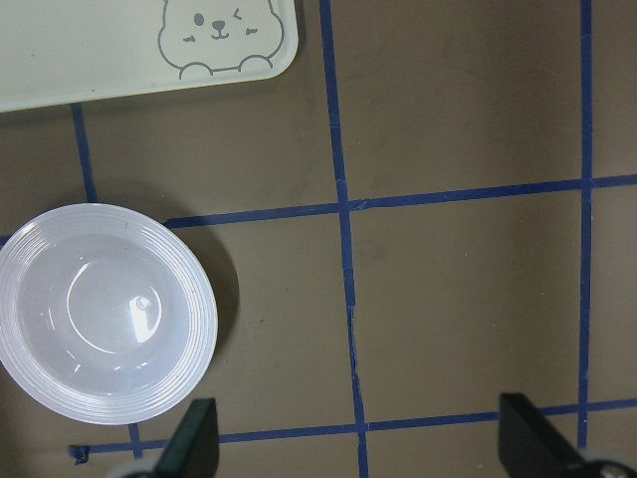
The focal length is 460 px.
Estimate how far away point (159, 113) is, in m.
0.442
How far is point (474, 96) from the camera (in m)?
0.436
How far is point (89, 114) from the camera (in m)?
0.442
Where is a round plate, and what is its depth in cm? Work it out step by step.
Position in the image: (109, 309)
Opposite edges: (108, 205), (108, 423)
Size in the image = 423 - 205 = 218 px
True size: about 22.2 cm
Distance = focal length * true size / size in the image = 460 * 22.2 / 218 = 46.8 cm
